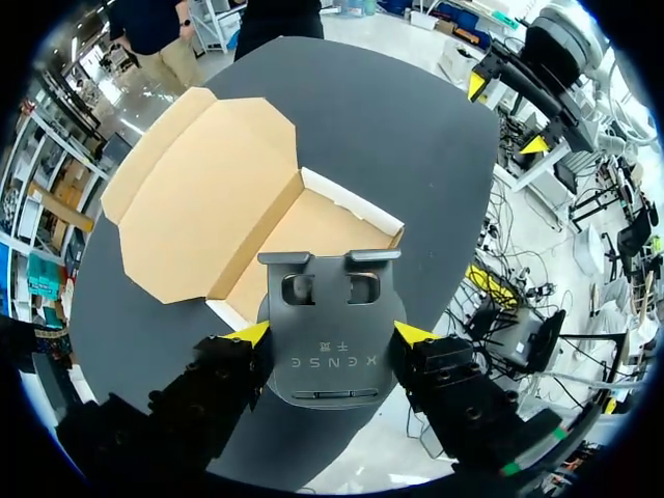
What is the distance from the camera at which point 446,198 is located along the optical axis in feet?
0.926

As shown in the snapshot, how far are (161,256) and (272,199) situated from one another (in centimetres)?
14.4

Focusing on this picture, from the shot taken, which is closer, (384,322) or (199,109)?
(384,322)

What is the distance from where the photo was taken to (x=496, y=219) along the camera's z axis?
42.07 inches

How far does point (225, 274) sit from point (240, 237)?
4.7 cm

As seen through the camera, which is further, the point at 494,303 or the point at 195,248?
the point at 494,303

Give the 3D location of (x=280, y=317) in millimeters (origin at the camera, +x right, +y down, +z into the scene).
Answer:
(-24, 34, 94)

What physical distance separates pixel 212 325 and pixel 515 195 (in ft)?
5.659

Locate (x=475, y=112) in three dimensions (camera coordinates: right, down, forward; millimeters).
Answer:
(307, -284, 337)

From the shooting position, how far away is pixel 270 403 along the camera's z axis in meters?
0.217

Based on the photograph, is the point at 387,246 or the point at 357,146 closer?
the point at 387,246

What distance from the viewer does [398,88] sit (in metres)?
0.348

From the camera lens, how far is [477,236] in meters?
0.268

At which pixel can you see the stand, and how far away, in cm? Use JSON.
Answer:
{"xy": [331, 310], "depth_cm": 9.5}

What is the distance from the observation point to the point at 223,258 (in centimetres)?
22.1

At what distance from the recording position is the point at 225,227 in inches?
8.58

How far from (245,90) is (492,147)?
0.517 metres

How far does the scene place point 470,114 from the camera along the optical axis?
1.097 ft
